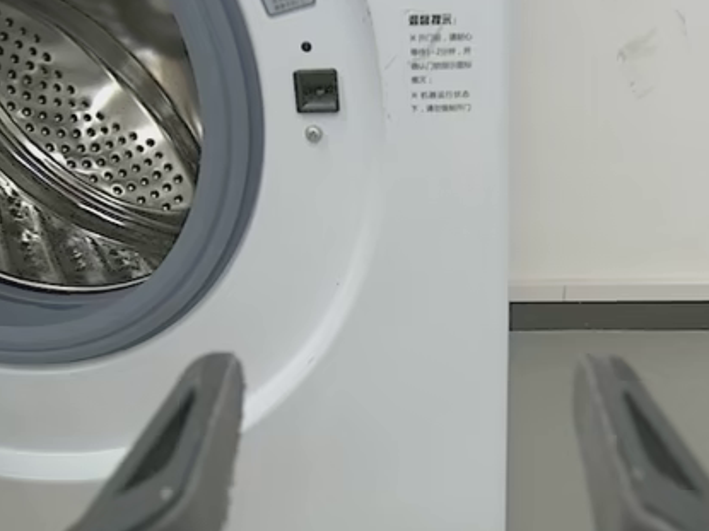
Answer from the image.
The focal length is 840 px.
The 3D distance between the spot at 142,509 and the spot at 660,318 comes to 1092 mm.
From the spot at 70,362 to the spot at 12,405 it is 57 mm.
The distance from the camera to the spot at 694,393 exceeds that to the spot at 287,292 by 480 mm.
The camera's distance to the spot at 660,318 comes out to 1091 mm.
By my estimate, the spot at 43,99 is 879 mm from the camera.
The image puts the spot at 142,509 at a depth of 85 mm.
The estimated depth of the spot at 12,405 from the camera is 561 mm.
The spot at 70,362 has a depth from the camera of 543 mm.
